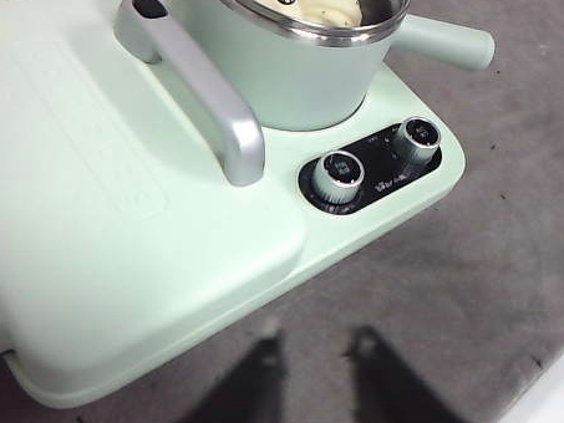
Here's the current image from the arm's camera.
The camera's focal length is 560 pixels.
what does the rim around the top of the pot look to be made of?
It looks like shiny metal, probably stainless steel.
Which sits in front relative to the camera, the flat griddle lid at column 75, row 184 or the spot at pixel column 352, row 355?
flat griddle lid at column 75, row 184
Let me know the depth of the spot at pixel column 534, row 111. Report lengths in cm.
59.9
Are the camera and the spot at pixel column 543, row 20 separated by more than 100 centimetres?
no
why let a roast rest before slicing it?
Resting helps the meat hold on to its juices when it's cut.
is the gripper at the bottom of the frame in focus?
No, the dark gripper fingers at the bottom are blurry.
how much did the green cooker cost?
Can't tell from a photo.
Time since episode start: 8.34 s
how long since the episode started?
8.34 s
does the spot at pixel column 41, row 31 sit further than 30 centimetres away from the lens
yes
